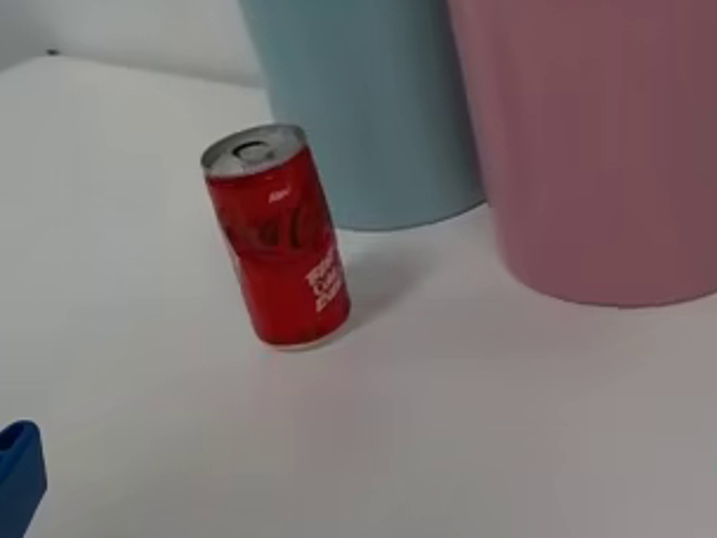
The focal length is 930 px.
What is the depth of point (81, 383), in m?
0.477
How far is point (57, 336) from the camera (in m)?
0.523
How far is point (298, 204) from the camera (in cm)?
43.3
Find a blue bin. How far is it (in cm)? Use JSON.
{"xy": [343, 29], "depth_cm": 49.8}
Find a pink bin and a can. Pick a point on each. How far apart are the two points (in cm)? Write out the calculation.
Pink bin: pixel (630, 53), depth ≈ 38.0 cm
Can: pixel (286, 239), depth ≈ 43.6 cm
Gap in the image plane ≈ 16.7 cm
Depth gap = 43.6 − 38.0 = 5.6 cm
Distance = √(gap in the image plane² + depth gap²) = √(16.7² + 5.6²) = 17.6 cm
